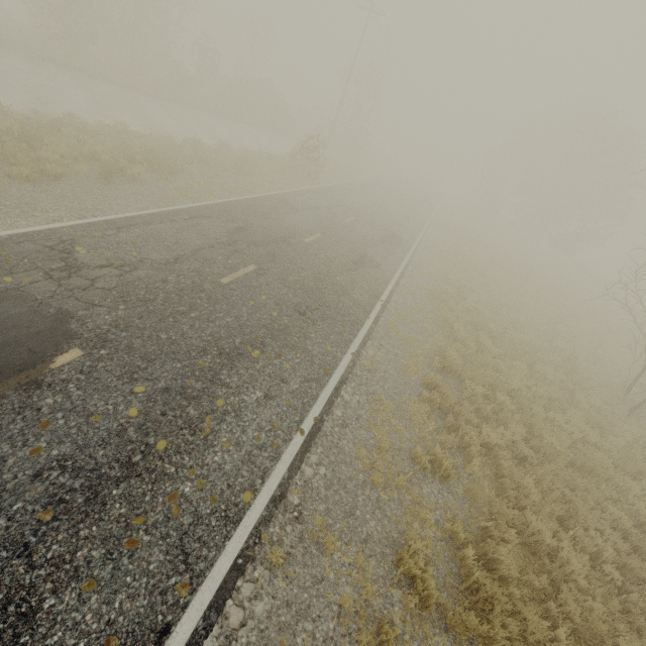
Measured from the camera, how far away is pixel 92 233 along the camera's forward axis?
765 cm

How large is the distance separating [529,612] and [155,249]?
32.6 feet

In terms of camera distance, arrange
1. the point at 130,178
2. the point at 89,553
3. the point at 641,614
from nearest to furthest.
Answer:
the point at 89,553 → the point at 641,614 → the point at 130,178

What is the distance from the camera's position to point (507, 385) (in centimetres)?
977

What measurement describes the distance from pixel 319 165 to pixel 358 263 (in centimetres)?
1174

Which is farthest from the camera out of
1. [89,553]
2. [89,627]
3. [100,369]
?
[100,369]

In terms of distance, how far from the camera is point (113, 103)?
1900 cm

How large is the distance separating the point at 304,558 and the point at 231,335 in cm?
410

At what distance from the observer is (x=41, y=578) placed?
3.11 meters

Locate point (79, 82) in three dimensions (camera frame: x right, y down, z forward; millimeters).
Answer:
(-14575, -14394, 19312)

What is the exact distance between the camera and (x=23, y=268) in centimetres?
597

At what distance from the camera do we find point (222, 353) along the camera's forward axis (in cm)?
624

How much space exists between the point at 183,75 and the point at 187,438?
113ft

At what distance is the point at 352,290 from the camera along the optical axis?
35.4 feet

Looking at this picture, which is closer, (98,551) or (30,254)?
(98,551)

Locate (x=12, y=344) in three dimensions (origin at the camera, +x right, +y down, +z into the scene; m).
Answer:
(-4.55, 0.32, 4.73)

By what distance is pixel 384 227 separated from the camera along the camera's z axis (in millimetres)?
18781

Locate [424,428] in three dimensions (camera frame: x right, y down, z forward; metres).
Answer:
(2.28, 2.37, 7.26)

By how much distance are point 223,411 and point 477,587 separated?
185 inches

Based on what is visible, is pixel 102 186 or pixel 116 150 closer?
pixel 102 186

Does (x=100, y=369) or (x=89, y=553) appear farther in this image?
(x=100, y=369)

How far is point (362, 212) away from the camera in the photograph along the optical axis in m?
19.5

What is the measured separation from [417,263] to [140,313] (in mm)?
13716
